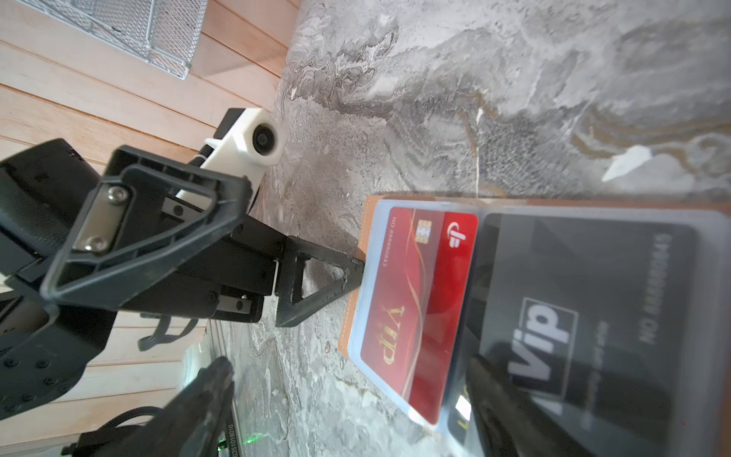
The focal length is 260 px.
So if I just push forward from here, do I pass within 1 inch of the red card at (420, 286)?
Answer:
no
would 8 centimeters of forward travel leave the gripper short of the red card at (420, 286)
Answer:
no
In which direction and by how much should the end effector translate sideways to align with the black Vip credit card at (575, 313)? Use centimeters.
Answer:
right 7.1 centimeters
